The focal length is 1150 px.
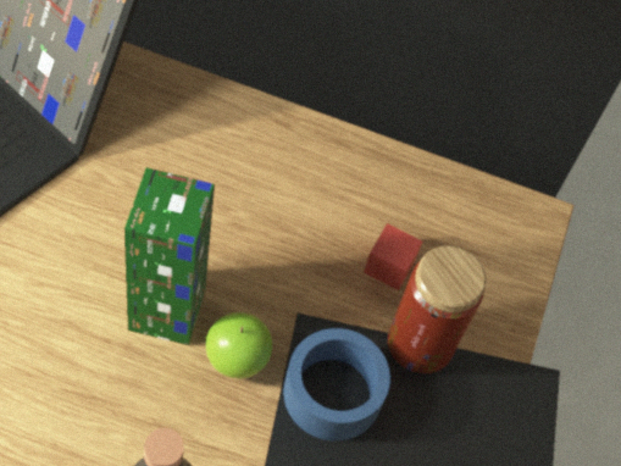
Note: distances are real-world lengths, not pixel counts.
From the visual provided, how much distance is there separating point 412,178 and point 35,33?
0.446 m

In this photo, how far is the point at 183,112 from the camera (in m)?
1.323

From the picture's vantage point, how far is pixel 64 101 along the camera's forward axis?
124.5cm

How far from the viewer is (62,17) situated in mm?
1203

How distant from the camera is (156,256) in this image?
1.031m

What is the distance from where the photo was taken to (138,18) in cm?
162.0

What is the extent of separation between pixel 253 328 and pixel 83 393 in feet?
0.588

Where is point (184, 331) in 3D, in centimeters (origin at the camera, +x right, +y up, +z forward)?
(-12.5, -9.8, 114.7)

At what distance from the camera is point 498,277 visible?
1.261 m

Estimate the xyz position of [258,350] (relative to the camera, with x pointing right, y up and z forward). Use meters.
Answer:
(-0.051, -0.115, 1.123)

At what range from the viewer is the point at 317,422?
1109 mm

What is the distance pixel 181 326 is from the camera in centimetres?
114.0

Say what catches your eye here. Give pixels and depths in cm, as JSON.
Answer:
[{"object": "box", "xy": [167, 254], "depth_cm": 102.3}]
